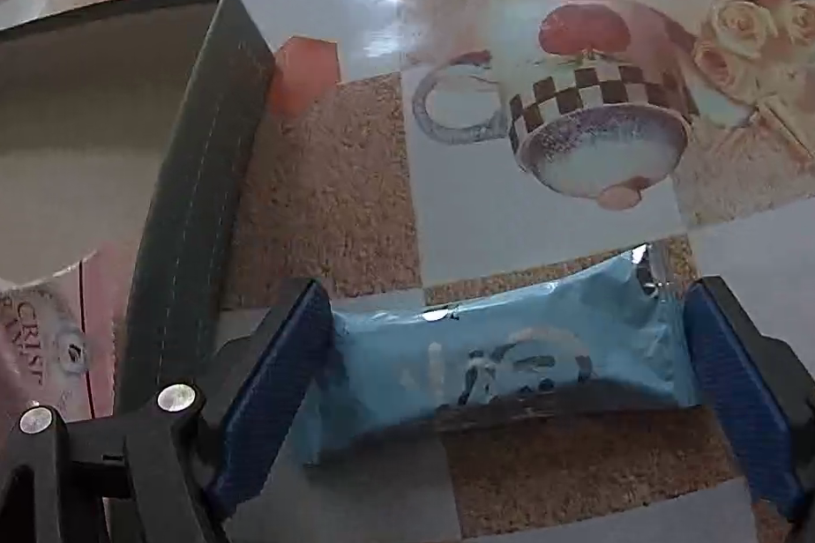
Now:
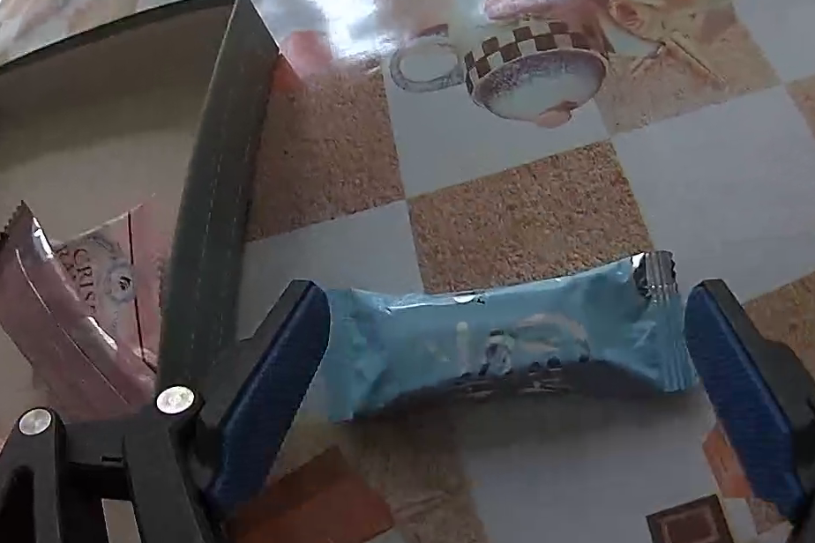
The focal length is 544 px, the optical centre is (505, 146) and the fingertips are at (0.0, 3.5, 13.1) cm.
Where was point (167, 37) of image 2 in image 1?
[143, 32]
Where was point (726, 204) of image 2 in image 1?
[814, 328]
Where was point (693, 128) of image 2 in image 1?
[786, 226]
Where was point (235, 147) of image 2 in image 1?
[212, 183]
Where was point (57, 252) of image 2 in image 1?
[0, 303]
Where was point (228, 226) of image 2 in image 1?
[200, 283]
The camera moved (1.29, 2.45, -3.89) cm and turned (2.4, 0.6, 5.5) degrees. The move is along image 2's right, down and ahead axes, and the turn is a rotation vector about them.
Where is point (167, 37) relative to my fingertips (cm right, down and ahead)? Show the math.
In image 1: (143, 32)
Lens distortion: too large to triangulate
Depth by eye ≈ 18.1 cm
Right of the camera ≈ -13.3 cm
Down from the camera ≈ -4.3 cm
Offset = (right, down, depth) − fingertips = (-13.3, -4.3, 18.1) − (0.0, 3.5, 13.1) = (-13.3, -7.8, 5.0) cm
Between the fingers? no
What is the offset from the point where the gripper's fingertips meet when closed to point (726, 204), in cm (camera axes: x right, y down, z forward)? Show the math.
In image 1: (814, 328)
Lens distortion: too large to triangulate
Depth by eye ≈ 14.9 cm
Right of the camera ≈ 6.5 cm
Down from the camera ≈ 1.7 cm
Offset = (right, down, depth) − fingertips = (6.5, 1.7, 14.9) − (0.0, 3.5, 13.1) = (6.5, -1.8, 1.8) cm
Between the fingers? no
